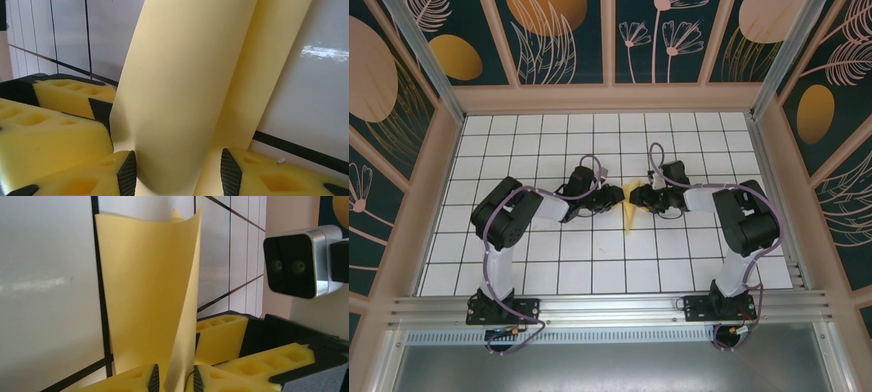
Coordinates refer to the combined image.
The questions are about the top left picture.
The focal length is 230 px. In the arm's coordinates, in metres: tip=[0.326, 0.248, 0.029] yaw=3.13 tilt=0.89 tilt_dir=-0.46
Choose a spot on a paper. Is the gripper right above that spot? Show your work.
Paper: at (203, 64)
Spot straight below the gripper: (179, 161)
Error right in the image ≈ 0.017 m
Error up in the image ≈ 0.041 m
Image right, in the arm's axes = (cos(yaw), sin(yaw)) = (cos(3.13), sin(3.13)) = (-1.000, 0.012)
Image up, in the arm's axes = (-sin(yaw), cos(yaw)) = (-0.012, -1.000)
Move = error right · image right + error up · image up = 0.017 · (-1.000, 0.012) + 0.041 · (-0.012, -1.000) = (-0.017, -0.041) m
New position = tip + move = (0.326, 0.248) + (-0.017, -0.041) = (0.309, 0.207) m
Length of the move = √((-0.017)² + (-0.041)²) = 0.044 m
Lined up (within 0.02 m)? 0.044 ≥ 0.02, so no
